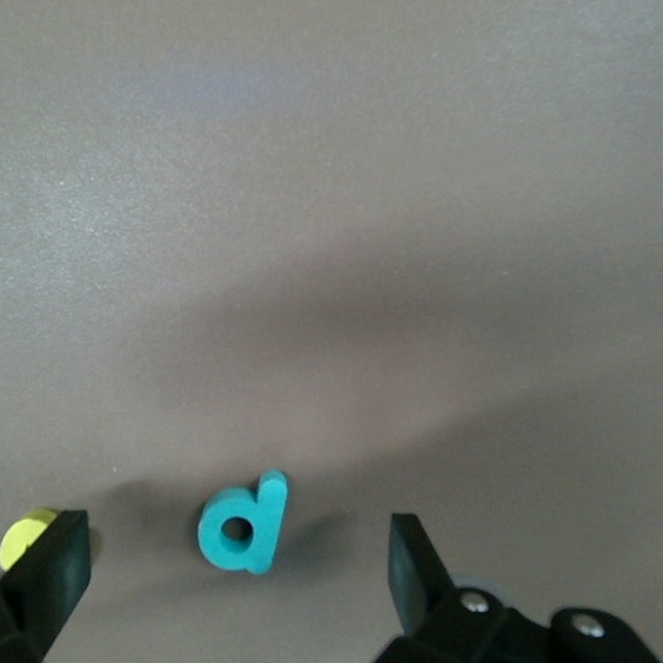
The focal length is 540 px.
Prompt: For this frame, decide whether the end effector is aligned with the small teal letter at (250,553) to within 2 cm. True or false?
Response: True.

